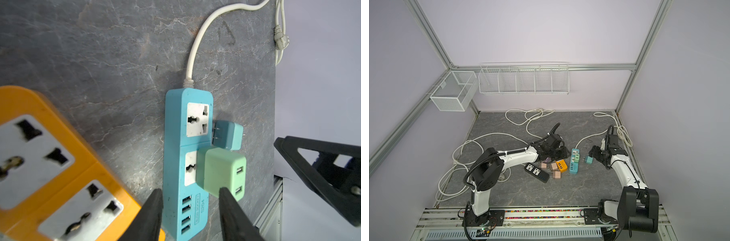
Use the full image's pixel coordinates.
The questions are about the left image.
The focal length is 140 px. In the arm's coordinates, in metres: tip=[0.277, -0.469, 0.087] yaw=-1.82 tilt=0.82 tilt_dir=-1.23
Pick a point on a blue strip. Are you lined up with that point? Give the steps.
Blue strip: at (174, 146)
Where the gripper would land if lowered straight down: (143, 167)
Offset right in the image ≈ 0.024 m
Offset up in the image ≈ 0.020 m
Image right, in the arm's axes = (cos(yaw), sin(yaw)) = (cos(-1.82), sin(-1.82)) = (-0.247, -0.969)
Image up, in the arm's axes = (-sin(yaw), cos(yaw)) = (0.969, -0.247)
Move = offset right · image right + offset up · image up = 0.024 · (-0.247, -0.969) + 0.020 · (0.969, -0.247) = (0.013, -0.028) m
Target = tip + move = (0.277, -0.469) + (0.013, -0.028) = (0.290, -0.497) m
Length of the move = √(0.013² + (-0.028)²) = 0.031 m
Lined up (within 0.02 m)? 0.031 ≥ 0.02, so no
